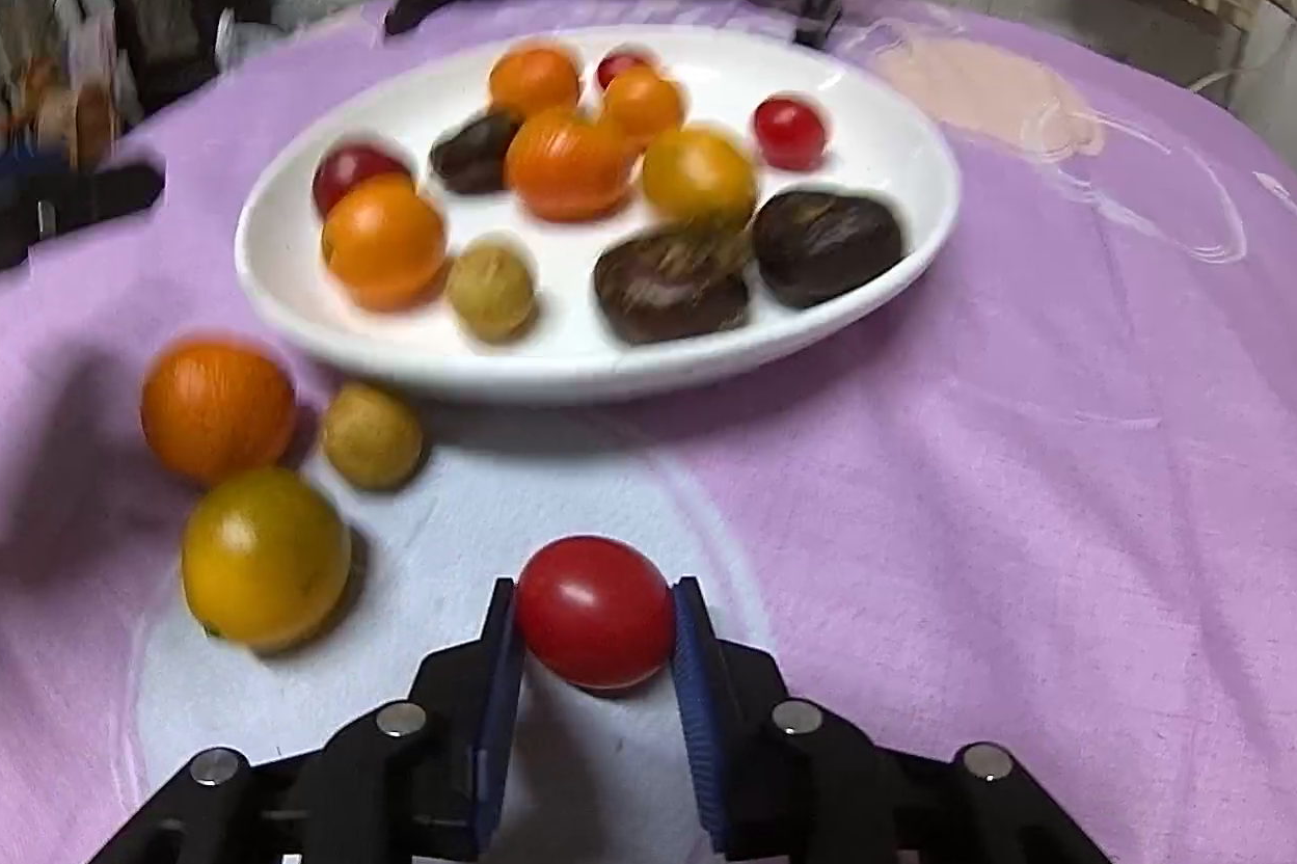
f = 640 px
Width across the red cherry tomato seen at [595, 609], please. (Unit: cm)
2.8 centimeters

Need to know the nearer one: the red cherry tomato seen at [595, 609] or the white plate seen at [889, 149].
the red cherry tomato

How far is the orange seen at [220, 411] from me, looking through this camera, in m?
0.136 meters

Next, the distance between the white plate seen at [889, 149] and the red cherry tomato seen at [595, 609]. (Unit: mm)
203 millimeters

